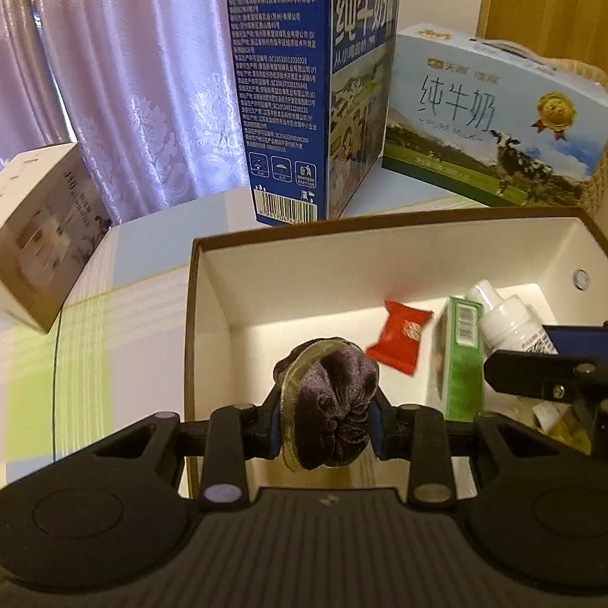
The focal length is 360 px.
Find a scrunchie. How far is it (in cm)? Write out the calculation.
Location: (326, 408)
Endpoints: (281, 407), (371, 399)
Size in pixels = √((371 − 281)² + (407 − 399)²) = 90 px
Real size ≈ 3.3 cm
Depth = focal length × real size ÷ size in pixels = 360 × 3.3 ÷ 90 = 13.2 cm
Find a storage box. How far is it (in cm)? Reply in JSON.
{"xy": [602, 239], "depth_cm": 25.1}
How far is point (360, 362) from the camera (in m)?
0.13
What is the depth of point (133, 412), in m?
0.28
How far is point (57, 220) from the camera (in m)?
0.30
